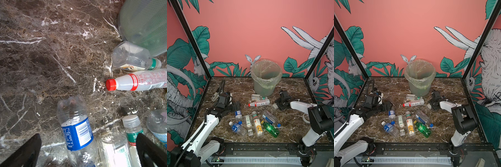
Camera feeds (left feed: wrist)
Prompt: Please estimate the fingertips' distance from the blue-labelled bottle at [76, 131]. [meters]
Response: around 0.090 meters

